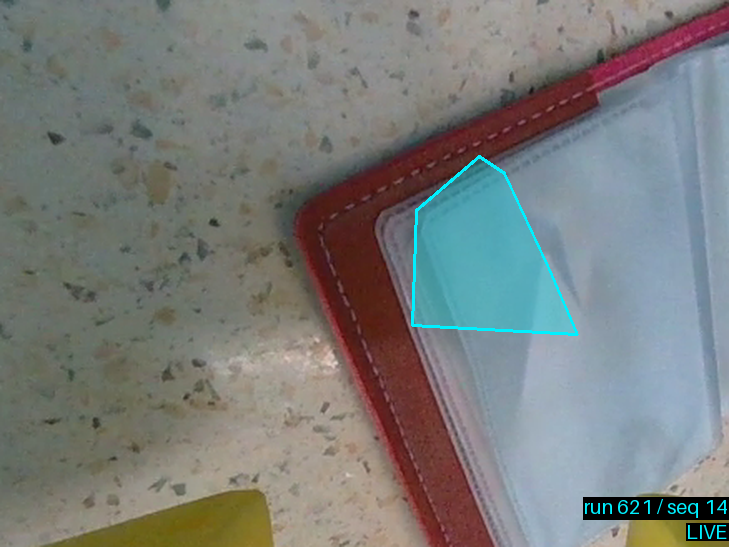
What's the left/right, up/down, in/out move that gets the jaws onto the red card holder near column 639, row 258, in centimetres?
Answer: right: 3.7, then up: 2.1, then forward: 4.9
